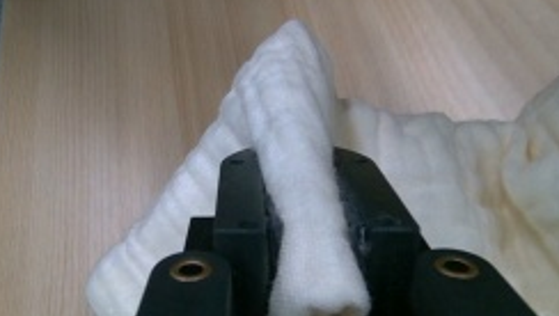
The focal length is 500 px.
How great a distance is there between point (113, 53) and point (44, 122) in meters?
0.043

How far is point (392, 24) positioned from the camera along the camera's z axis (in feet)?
0.709

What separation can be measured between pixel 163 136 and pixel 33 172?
5.4cm

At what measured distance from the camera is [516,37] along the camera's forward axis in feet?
0.680

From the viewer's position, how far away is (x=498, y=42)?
20.7cm

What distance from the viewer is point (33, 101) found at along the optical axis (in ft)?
0.691

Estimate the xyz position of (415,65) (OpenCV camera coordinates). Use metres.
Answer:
(0.055, -0.038, 0.204)

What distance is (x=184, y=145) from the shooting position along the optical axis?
193 millimetres

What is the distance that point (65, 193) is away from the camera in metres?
0.187

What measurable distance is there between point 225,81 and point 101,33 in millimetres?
68

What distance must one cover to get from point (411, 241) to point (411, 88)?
13.6 centimetres

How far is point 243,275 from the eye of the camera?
74 millimetres

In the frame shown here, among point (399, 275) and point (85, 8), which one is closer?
point (399, 275)

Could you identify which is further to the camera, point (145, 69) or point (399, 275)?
point (145, 69)

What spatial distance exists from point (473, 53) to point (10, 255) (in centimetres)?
19.5

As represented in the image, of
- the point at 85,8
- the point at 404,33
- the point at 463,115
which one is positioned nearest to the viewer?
the point at 463,115

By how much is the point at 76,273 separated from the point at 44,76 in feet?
0.315

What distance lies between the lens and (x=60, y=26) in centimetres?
23.2

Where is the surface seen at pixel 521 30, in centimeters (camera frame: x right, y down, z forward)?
(9.9, -5.2, 20.9)

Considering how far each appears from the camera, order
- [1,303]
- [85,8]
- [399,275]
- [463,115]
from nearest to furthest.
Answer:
[399,275]
[1,303]
[463,115]
[85,8]

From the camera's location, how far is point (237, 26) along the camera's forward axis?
222 millimetres

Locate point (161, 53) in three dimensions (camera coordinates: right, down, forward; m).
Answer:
(-0.053, -0.046, 0.218)

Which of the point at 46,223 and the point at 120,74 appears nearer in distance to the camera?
the point at 46,223
